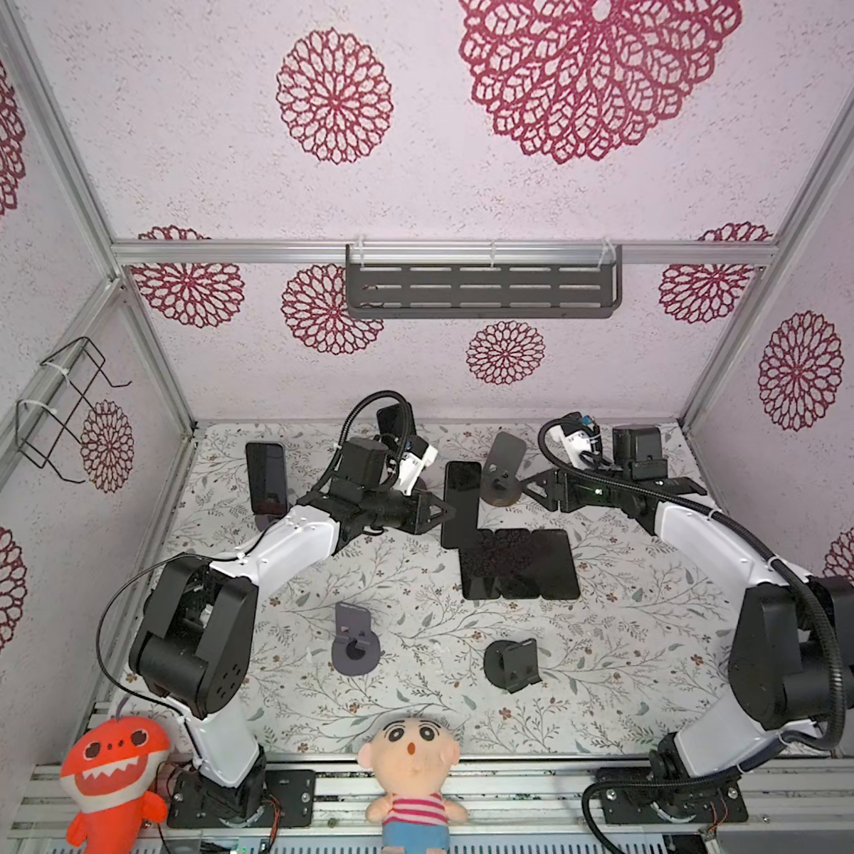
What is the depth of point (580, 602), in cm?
95.7
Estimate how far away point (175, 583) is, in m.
0.492
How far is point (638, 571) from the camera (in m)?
0.996
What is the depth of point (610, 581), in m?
0.983
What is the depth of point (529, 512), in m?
1.082
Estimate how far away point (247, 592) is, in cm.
48.2
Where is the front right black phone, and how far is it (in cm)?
(556, 576), 98.1 cm
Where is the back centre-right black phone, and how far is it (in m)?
(557, 575), 0.982 m
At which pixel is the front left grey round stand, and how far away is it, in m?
(356, 647), 0.847 m
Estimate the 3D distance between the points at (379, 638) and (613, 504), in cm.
44.6
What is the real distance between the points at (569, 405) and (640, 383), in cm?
16.4
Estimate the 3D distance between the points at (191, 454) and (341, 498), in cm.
63.4
